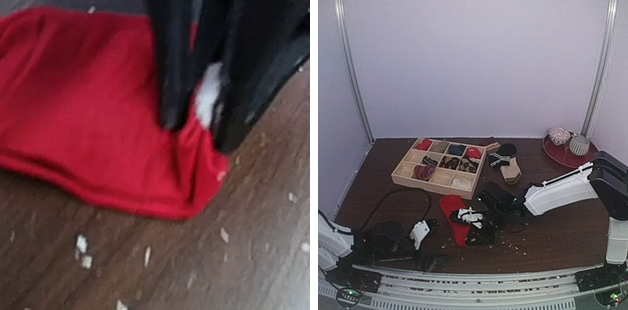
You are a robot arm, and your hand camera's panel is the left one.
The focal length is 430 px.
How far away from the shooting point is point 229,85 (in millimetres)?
135

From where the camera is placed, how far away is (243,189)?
16.5cm

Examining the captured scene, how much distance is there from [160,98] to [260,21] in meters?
0.054

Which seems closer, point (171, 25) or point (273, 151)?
point (171, 25)

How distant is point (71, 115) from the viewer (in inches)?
6.54

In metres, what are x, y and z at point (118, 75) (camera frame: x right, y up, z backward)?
(-0.015, 0.033, -0.176)

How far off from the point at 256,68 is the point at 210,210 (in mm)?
58

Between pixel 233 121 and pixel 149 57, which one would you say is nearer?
pixel 233 121

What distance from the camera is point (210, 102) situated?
152 mm

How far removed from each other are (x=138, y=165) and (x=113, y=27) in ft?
0.217

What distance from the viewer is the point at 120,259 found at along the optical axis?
5.93 inches

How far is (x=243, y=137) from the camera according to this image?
0.509 ft

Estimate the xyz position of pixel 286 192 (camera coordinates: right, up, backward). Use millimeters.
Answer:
(51, -15, -164)

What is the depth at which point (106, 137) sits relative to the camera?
163 mm

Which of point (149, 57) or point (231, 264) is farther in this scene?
point (149, 57)

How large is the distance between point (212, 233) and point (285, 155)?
0.046 meters

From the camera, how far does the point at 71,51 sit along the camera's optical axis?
179 millimetres

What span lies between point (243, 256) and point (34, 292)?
7.5 centimetres

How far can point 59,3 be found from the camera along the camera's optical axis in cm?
21.7

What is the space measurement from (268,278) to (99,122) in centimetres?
8.5

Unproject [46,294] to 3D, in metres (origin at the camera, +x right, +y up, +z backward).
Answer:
(-0.038, -0.049, -0.143)
